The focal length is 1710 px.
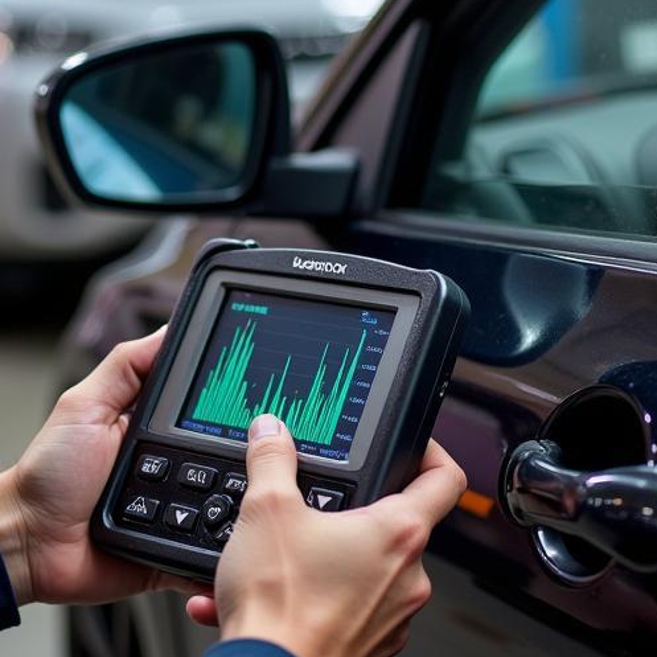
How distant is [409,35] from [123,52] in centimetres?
29

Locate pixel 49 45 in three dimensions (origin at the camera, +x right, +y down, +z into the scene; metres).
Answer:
(-0.74, -0.75, 4.52)

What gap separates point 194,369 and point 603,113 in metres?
0.79

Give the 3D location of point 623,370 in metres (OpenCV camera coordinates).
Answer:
(0.18, 0.03, 1.08)

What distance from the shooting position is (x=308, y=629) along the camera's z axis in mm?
946

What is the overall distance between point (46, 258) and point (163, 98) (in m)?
2.93

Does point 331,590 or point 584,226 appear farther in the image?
point 584,226

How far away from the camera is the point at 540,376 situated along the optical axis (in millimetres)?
1136

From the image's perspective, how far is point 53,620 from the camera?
330 cm

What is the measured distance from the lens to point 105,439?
4.12ft

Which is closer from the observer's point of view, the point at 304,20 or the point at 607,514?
the point at 607,514

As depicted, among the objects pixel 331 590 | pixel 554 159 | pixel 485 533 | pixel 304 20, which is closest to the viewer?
pixel 331 590

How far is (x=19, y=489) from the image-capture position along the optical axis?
49.6 inches

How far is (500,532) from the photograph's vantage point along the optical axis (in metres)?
1.15

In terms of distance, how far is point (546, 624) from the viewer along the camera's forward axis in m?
1.10

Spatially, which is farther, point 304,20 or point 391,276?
point 304,20

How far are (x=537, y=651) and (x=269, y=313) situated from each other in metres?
0.29

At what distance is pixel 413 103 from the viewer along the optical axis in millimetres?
1537

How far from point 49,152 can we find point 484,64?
43cm

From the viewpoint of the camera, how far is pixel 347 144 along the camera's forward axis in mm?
1589

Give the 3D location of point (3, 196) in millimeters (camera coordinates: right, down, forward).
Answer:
(-858, -348, 4481)

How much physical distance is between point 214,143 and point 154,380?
612mm

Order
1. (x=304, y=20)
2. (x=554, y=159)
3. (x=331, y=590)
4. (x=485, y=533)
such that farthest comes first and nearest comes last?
(x=304, y=20)
(x=554, y=159)
(x=485, y=533)
(x=331, y=590)
